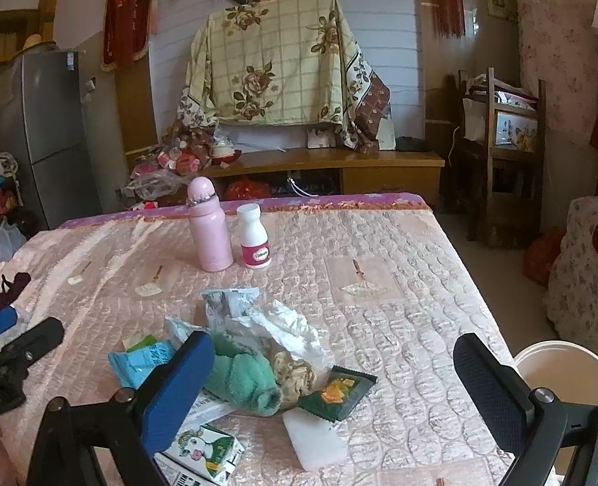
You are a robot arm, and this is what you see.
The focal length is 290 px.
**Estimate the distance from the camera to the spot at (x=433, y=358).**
29.0cm

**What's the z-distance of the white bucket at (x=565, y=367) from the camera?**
31.0cm

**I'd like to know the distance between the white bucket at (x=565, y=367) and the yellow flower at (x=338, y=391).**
45.6cm

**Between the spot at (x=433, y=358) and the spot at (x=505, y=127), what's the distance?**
132.0cm

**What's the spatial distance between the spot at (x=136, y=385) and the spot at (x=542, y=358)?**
59.2cm

